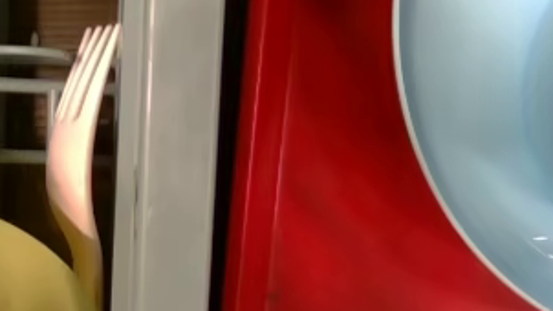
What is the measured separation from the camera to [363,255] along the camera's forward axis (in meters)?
0.184

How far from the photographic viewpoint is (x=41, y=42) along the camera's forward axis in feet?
0.522

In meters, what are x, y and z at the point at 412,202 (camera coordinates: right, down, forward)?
(0.039, 0.014, 0.186)

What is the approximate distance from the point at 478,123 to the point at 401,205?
0.031 metres

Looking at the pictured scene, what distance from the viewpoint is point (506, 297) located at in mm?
195

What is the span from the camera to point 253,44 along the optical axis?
0.166m

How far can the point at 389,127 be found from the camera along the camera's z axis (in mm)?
183

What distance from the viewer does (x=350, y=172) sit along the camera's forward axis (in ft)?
0.594

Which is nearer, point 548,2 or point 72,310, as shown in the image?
point 72,310

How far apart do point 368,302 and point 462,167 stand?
4.8 centimetres

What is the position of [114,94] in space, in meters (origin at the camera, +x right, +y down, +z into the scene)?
(-0.043, -0.016, 0.154)

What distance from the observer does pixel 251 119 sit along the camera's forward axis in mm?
168

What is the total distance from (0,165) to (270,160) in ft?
0.251

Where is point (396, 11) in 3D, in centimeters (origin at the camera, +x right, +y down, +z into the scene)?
(3.0, -3.7, 16.5)

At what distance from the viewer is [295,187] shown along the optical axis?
178 millimetres

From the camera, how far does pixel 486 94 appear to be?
18.1 centimetres

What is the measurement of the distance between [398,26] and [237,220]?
6.8 cm

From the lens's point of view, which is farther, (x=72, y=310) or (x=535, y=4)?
(x=535, y=4)

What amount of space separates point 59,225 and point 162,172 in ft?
0.326

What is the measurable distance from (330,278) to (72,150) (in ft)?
0.284

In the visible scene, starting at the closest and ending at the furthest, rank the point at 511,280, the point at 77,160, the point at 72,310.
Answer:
the point at 72,310
the point at 77,160
the point at 511,280

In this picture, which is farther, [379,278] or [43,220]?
[379,278]

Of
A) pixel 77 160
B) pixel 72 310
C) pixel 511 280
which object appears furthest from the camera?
pixel 511 280
